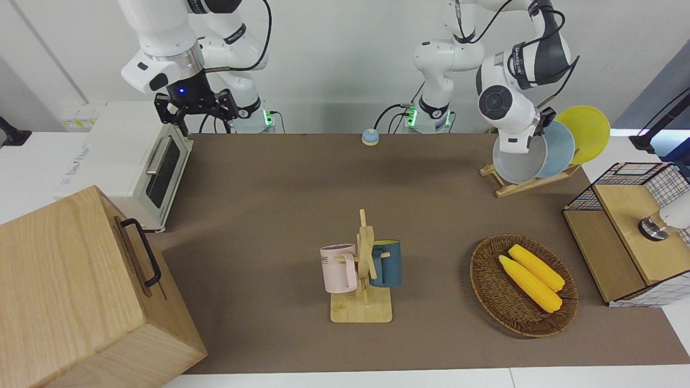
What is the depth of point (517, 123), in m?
0.74
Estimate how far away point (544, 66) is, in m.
0.67
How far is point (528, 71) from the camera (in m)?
0.70
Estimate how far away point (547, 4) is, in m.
0.70
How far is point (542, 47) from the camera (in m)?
0.67
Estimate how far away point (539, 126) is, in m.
0.83
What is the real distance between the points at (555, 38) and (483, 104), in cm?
18.0
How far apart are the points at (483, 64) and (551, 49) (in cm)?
13.9
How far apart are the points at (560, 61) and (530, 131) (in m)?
0.17
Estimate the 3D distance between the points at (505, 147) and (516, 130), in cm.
6.2
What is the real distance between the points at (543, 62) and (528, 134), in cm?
17.7
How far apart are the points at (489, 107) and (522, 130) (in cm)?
13.1
